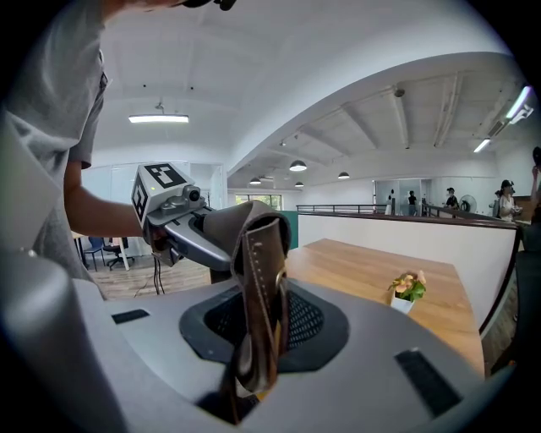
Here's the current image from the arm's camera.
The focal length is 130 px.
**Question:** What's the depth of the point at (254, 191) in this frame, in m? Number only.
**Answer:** 6.390

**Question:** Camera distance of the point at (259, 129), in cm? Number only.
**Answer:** 214.0

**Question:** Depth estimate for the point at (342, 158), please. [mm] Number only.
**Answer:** 5837

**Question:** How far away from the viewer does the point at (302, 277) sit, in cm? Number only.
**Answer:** 56.0

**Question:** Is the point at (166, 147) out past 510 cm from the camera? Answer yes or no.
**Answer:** No.

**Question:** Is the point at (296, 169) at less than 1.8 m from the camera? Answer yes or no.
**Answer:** No.

